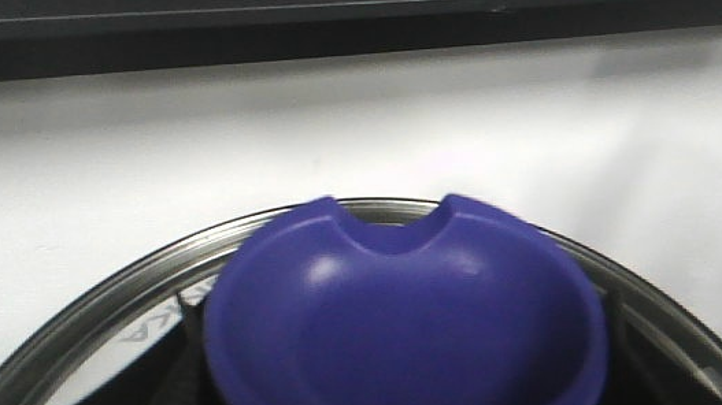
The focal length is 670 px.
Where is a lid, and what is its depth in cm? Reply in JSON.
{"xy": [402, 352], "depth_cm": 11.2}
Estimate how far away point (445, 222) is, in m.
0.13
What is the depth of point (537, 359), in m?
0.11
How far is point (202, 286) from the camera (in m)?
0.17
